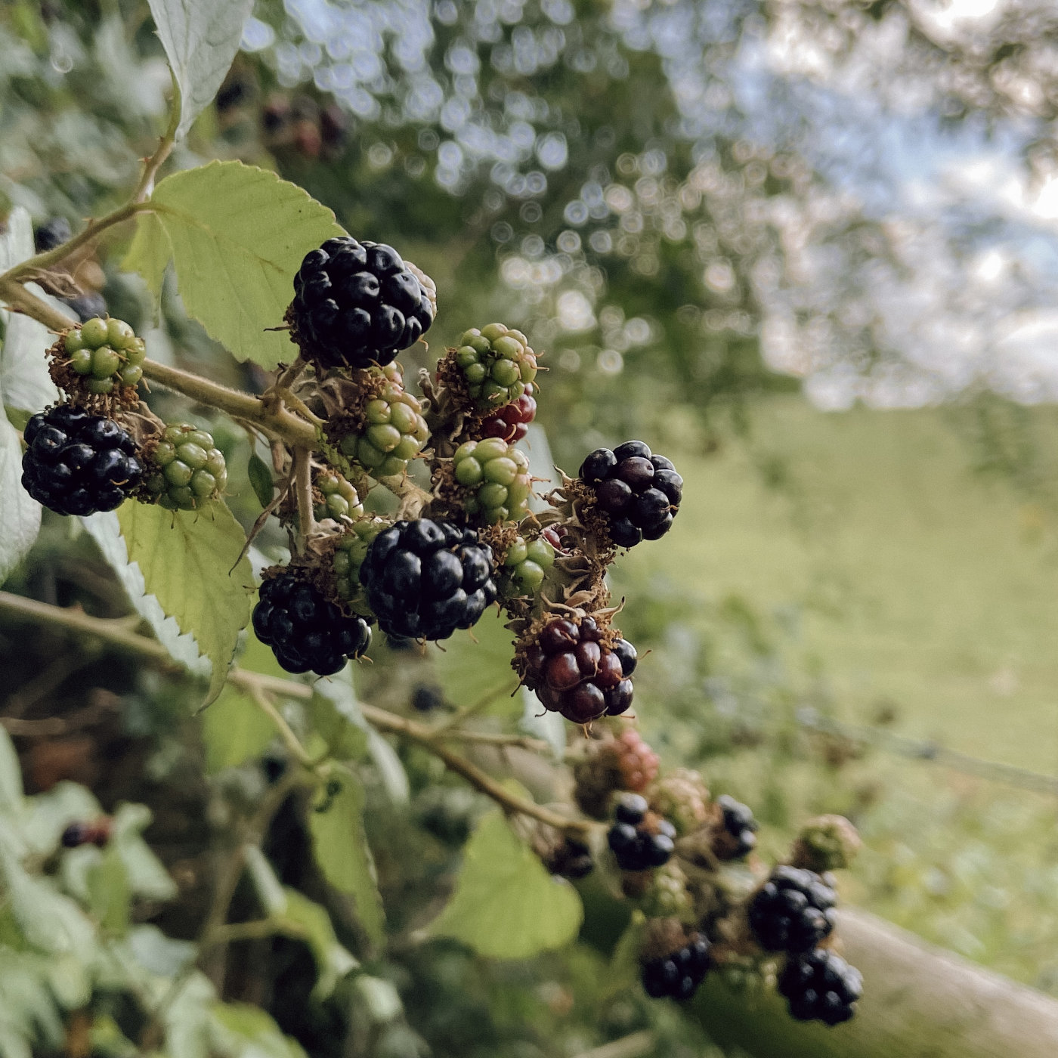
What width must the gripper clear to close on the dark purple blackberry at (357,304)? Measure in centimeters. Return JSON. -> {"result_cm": 1.8}
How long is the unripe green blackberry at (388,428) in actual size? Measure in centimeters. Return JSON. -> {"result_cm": 1.5}
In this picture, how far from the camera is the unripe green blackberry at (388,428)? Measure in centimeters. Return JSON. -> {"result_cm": 14.2}
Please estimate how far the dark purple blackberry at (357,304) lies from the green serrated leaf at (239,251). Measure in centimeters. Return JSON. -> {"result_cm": 3.6}
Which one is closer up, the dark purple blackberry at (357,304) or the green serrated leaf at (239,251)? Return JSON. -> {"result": "dark purple blackberry"}
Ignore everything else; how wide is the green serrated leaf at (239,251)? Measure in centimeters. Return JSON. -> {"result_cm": 3.1}
